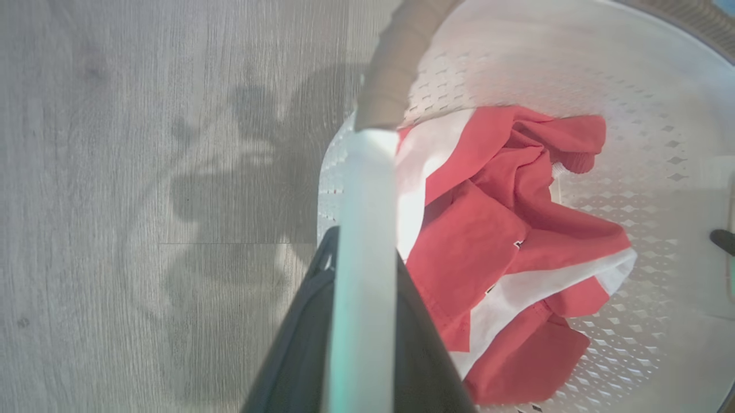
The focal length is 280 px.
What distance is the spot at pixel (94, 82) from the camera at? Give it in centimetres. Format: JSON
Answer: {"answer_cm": 25.3}
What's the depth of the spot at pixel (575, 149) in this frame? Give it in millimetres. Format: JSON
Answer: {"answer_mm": 219}
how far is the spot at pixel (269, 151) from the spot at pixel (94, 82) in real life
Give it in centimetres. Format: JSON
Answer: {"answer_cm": 17.1}
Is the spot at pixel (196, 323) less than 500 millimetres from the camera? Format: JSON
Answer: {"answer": true}
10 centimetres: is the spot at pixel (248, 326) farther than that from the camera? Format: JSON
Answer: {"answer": true}
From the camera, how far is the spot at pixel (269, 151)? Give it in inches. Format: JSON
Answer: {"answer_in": 11.9}
